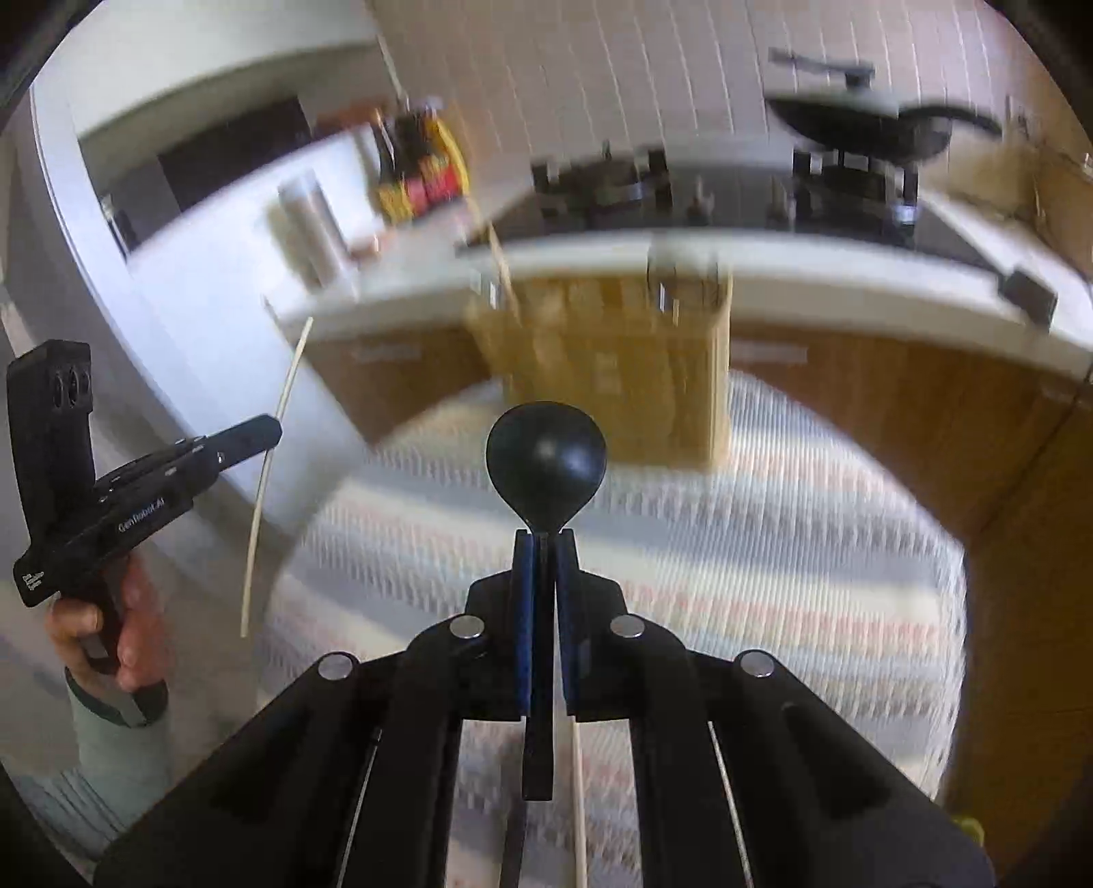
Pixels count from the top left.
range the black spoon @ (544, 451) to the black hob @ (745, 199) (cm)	52.8
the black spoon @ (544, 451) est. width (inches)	1.4
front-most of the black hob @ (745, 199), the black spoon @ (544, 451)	black spoon
